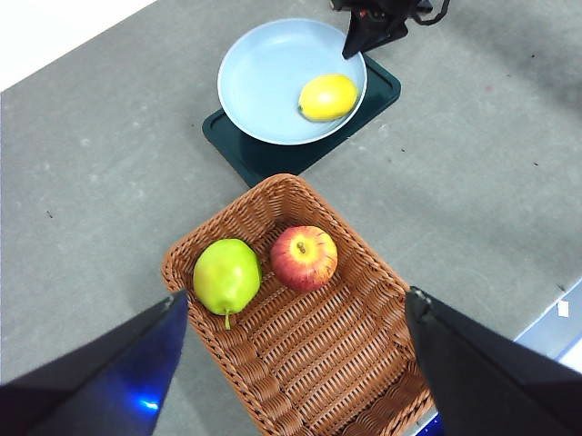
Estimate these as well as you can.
**Is the plate @ 265,86 out past 40 centimeters from the camera? Answer yes or no.**
Yes

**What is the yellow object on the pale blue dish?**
It looks like a lemon.

**How much larger is the depth of the lemon @ 327,96 than that of the basket @ 364,301?**
Estimated 7.9 centimeters.

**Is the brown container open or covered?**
It is open, with no cover on it.

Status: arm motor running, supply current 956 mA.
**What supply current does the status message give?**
The status message gives a supply current of 956 mA.

**Distance from the basket @ 364,301 to the spot at 71,16?**
Roughly 67.2 centimeters in a straight line.

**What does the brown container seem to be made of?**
It seems to be made of woven wicker or a wicker-like material.

